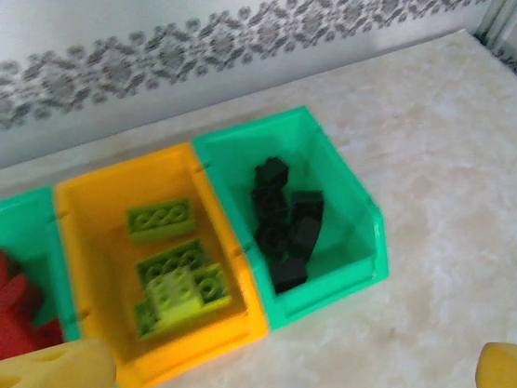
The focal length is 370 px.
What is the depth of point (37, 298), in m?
0.322
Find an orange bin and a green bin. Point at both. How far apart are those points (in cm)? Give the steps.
Orange bin: pixel (93, 250), depth ≈ 30.8 cm
Green bin: pixel (358, 201), depth ≈ 32.3 cm
Difference in the image plane ≈ 23.0 cm
Depth difference = 32.3 − 30.8 = 1.5 cm
Total distance = √(difference in the image plane² + depth difference²) = √(23.0² + 1.5²) = 23.0 cm
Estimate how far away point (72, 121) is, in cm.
41.0
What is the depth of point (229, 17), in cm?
39.7
